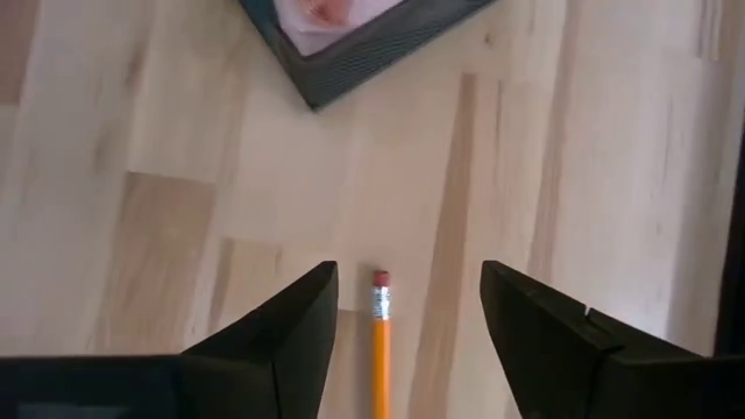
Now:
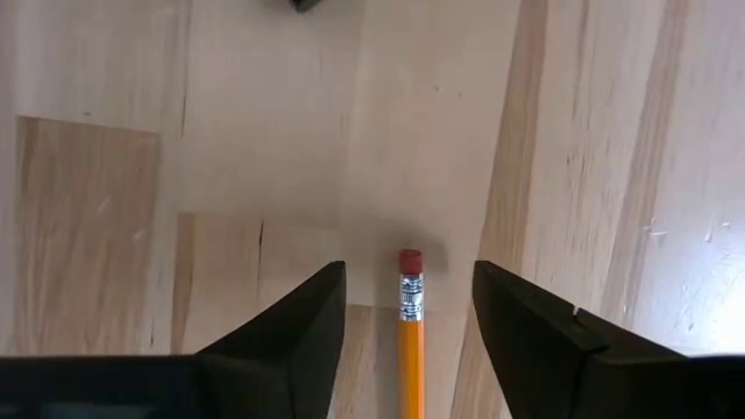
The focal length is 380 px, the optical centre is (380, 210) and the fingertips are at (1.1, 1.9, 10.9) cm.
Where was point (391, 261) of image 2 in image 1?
[367, 277]
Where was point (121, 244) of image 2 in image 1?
[180, 261]
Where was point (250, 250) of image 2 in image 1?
[270, 268]
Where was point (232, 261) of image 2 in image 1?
[256, 275]
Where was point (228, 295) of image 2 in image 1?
[250, 299]
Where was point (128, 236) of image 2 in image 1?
[186, 255]
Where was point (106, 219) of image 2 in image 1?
[172, 242]
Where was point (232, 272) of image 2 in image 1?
[255, 284]
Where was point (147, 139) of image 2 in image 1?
[207, 187]
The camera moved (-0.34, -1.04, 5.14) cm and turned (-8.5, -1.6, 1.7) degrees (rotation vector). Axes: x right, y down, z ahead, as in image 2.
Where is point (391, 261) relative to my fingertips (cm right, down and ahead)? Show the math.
Match in image 1: (367, 277)
Lens distortion: small
Corrected for the turn = (367, 277) rotated by (8.5, 1.6, -1.7) degrees = (379, 220)
Disparity in y = 220 - 261 = -41 px
Pixels from centre = 220 - 210 = 10 px
Depth = (focal length * move down - pixels from centre * move ahead) / disparity = (380 * (-1.04) - 10 * 5.14) / (-41) = (-395.2 - 51.4) / (-41) = -446.6 / (-41) = 10.9 cm
Right of the camera = (x - centre x) * depth / focal length = (391 - 380) * 10.9 / 380 = 0.3 cm
Down from the camera = (y - centre y) * depth / focal length = (261 - 210) * 10.9 / 380 = 1.5 cm
From the fingertips = (right, down, depth) - fingertips = (0.3, 1.5, 10.9) - (1.1, 1.9, 10.9) = (-0.8, -0.4, 0.0) cm
Between the fingers? yes
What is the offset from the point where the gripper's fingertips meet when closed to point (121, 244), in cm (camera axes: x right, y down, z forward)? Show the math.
Match in image 1: (180, 261)
Lens distortion: small
Corrected for the turn = (180, 261) rotated by (8.5, 1.6, -1.7) degrees = (196, 210)
Disparity in x = 196 - 121 = 75 px
Pixels from centre = 196 - 380 = -184 px
Depth = (focal length * move right - pixels from centre * move ahead) / disparity = (380 * (-0.34) - (-184) * 5.14) / 75 = (-129.2 - (-945.76)) / 75 = 816.56 / 75 = 10.9 cm
Right of the camera = (x - centre x) * depth / focal length = (121 - 380) * 10.9 / 380 = -7.4 cm
Down from the camera = (y - centre y) * depth / focal length = (244 - 210) * 10.9 / 380 = 1.0 cm
From the fingertips = (right, down, depth) - fingertips = (-7.4, 1.0, 10.9) - (1.1, 1.9, 10.9) = (-8.5, -0.9, 0.0) cm
Between the fingers? no
